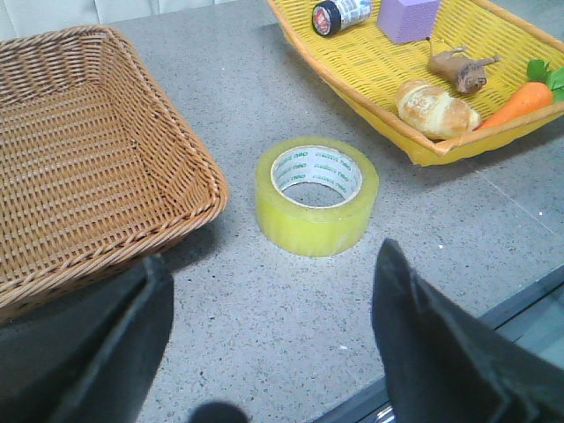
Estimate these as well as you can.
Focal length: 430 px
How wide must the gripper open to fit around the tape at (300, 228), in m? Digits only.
0.102
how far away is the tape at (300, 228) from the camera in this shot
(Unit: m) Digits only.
0.355
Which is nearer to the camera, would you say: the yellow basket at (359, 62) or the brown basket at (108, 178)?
brown basket
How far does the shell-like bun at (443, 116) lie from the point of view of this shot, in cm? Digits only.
44.9
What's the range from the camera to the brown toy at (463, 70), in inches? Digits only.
21.2
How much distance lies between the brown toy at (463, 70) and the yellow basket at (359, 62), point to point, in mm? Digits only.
137
